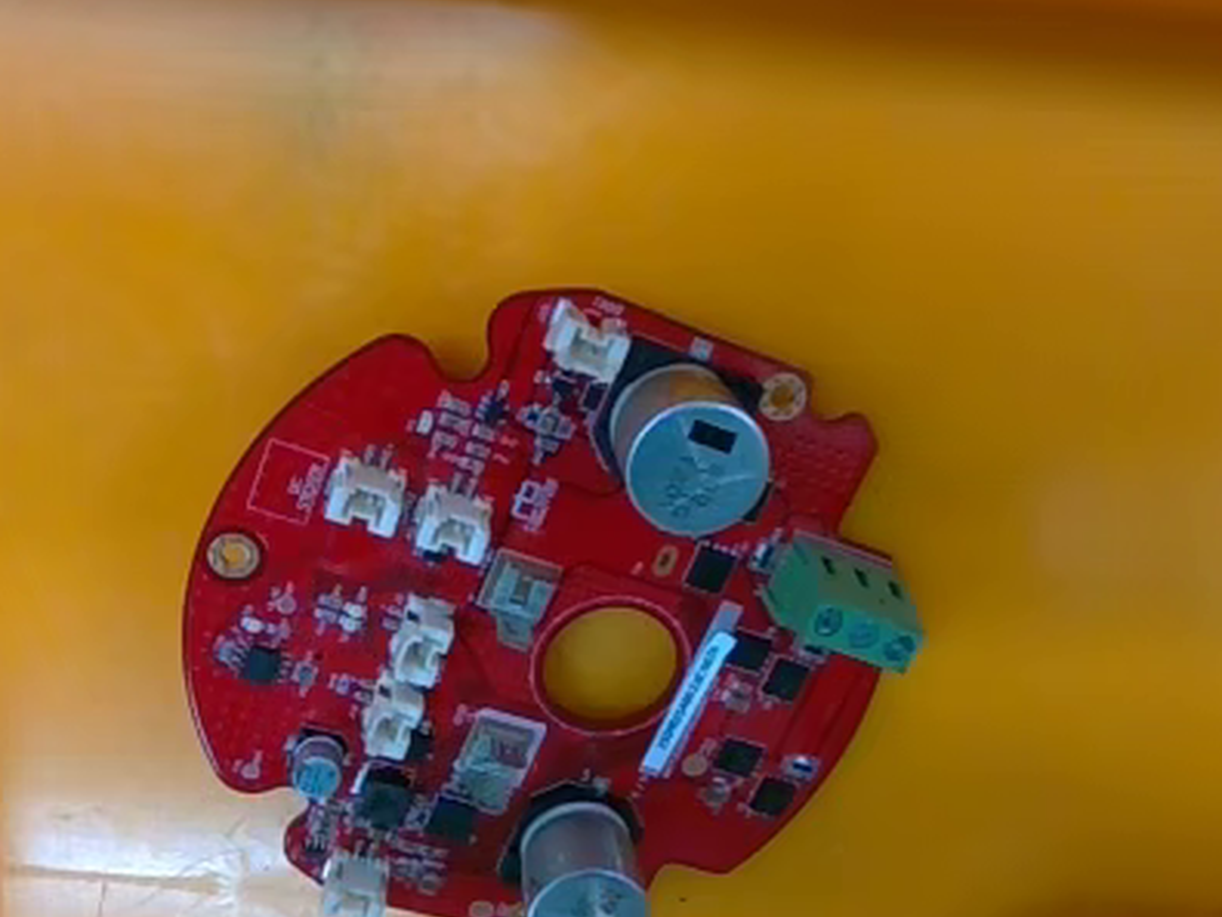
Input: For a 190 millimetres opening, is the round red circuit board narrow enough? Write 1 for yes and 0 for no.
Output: 1
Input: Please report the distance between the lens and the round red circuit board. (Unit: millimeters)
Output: 157
